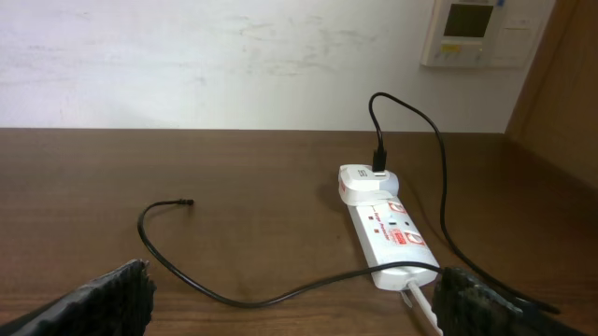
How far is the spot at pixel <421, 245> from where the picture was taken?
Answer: 31.7 centimetres
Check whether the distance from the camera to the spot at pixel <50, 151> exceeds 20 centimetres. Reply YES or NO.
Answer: YES
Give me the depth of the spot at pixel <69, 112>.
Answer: 56.5 centimetres
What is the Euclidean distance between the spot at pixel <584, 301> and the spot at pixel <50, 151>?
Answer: 73.7 centimetres
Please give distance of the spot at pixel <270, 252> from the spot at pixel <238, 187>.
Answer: 13.6 centimetres
